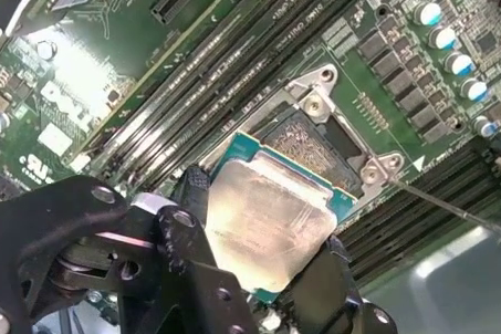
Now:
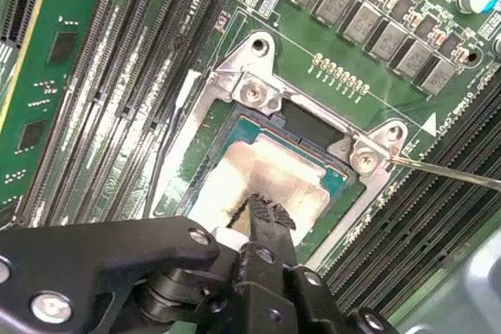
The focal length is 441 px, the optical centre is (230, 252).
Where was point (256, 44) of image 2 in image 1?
[324, 73]
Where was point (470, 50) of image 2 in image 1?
[458, 121]
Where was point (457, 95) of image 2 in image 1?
[442, 148]
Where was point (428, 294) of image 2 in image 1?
[380, 285]
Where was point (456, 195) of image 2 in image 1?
[423, 215]
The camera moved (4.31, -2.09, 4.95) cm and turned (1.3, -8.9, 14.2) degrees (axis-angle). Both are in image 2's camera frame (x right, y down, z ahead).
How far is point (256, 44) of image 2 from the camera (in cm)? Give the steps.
In image 1: (324, 73)
Lens distortion: small
Corrected for the turn = (324, 73) rotated by (-1.3, 8.9, -14.2) degrees = (349, 51)
Shift in x = 349 − 256 = 93 px
Pixels from centre = 349 − 230 = 119 px
Depth = (focal length × move right − pixels from centre × move ahead) ÷ shift = (441 × 4.31 − 119 × 4.95) ÷ 93 = (1900.71 − 589.05) ÷ 93 = 1311.66 ÷ 93 = 14.1 cm
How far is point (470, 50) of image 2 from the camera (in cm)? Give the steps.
In image 1: (458, 121)
Lens distortion: small
Corrected for the turn = (458, 121) rotated by (-1.3, 8.9, -14.2) degrees = (507, 55)
Shift in x = 507 − 470 = 37 px
Pixels from centre = 507 − 230 = 277 px
Depth = (focal length × move right − pixels from centre × move ahead) ÷ shift = (441 × 4.31 − 277 × 4.95) ÷ 37 = (1900.71 − 1371.15) ÷ 37 = 529.56 ÷ 37 = 14.3 cm
